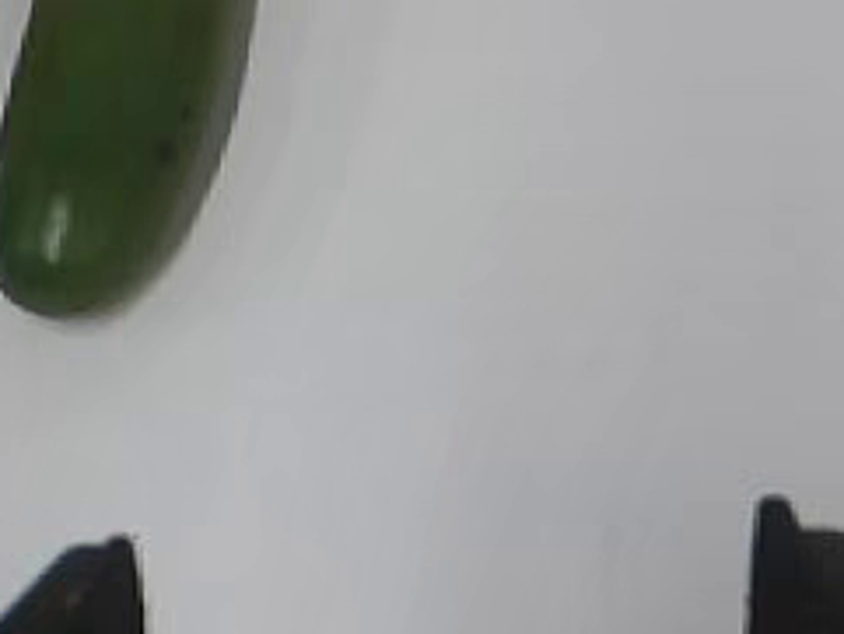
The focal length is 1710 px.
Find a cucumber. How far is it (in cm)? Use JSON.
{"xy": [134, 40], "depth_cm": 39.8}
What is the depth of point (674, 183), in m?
0.425
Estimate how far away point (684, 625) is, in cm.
36.1
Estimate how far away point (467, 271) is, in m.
0.410
